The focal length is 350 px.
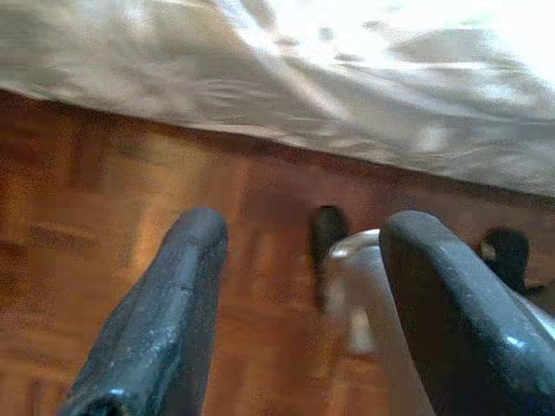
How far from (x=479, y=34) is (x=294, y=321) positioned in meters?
0.575

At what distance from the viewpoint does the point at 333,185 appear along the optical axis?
2.085ft

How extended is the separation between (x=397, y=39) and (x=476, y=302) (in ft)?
0.692

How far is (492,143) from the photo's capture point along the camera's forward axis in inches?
11.11

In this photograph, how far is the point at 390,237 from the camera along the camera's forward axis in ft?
0.320

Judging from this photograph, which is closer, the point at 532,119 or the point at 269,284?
the point at 532,119

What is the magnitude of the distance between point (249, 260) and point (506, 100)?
51.1 centimetres

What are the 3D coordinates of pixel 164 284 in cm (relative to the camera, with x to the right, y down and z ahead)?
(-2.0, 1.4, 6.5)

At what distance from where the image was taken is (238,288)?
26.59 inches

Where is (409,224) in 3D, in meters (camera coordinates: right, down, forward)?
(0.035, 0.004, 0.090)

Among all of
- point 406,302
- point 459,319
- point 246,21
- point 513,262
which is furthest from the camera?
point 513,262

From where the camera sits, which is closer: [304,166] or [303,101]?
[303,101]

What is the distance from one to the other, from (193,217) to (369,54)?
0.638 ft

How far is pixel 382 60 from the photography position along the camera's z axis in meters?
0.233

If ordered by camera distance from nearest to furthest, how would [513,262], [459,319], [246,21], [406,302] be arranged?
[459,319] < [406,302] < [246,21] < [513,262]

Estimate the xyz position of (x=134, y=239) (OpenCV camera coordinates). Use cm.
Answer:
(-26.5, 5.8, 66.6)

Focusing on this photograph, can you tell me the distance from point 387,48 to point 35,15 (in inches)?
9.62

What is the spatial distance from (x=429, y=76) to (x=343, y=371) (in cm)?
61.1

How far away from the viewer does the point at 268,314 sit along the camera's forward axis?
67.7 cm

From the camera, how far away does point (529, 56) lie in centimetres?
22.1

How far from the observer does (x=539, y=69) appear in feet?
0.737

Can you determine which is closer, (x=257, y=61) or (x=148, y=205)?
(x=257, y=61)

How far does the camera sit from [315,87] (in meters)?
0.253
